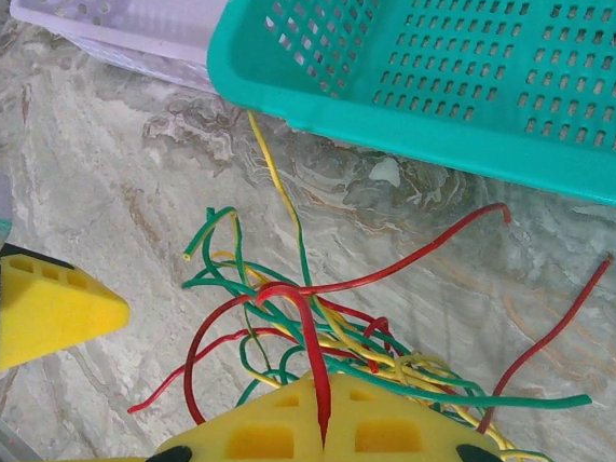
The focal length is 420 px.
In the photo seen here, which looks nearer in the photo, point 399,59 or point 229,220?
point 399,59

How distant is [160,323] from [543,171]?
10.70 inches

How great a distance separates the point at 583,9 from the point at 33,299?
337mm

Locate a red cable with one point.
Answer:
(309, 338)

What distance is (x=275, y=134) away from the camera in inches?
12.48

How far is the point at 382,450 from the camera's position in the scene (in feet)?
0.235

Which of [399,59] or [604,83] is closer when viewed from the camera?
[604,83]

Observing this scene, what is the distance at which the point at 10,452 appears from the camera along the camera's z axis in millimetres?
337

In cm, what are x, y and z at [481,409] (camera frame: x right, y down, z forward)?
(9.1, 9.3, 21.5)

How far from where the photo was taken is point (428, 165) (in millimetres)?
264

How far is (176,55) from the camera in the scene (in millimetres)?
257

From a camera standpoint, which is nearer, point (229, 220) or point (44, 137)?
point (229, 220)

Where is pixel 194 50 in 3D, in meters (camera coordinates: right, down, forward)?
(-0.067, -0.106, 0.251)

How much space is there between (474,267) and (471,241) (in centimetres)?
1.5

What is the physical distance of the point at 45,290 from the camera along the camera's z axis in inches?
7.68

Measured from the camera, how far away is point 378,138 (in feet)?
0.542

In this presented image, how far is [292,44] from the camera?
24.3cm

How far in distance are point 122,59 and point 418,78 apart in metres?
0.251
